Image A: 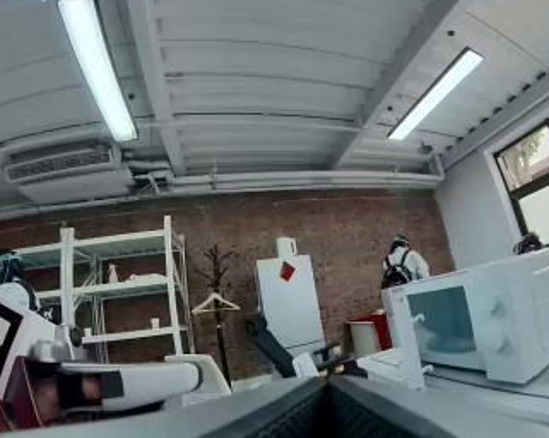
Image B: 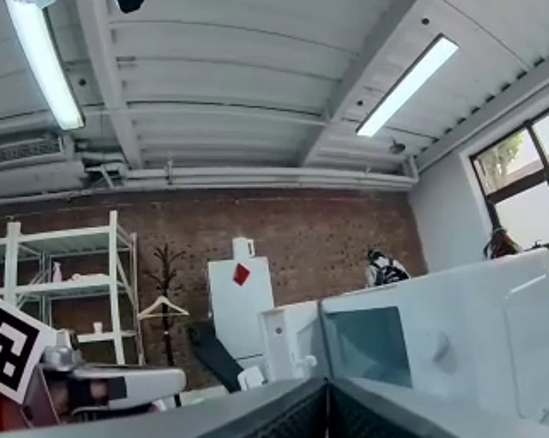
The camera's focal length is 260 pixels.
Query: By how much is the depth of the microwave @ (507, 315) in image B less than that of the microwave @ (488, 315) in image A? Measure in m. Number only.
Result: 0.16
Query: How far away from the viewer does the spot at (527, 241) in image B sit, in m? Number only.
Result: 2.07
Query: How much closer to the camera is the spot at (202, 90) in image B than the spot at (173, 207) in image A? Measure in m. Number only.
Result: 0.88
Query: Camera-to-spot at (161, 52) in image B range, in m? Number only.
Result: 1.74
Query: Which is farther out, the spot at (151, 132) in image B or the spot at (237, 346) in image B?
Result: spot at (151, 132) in image B
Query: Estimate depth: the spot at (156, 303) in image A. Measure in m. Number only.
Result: 2.59
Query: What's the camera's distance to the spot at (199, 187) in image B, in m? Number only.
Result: 2.83
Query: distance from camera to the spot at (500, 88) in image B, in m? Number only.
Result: 2.03
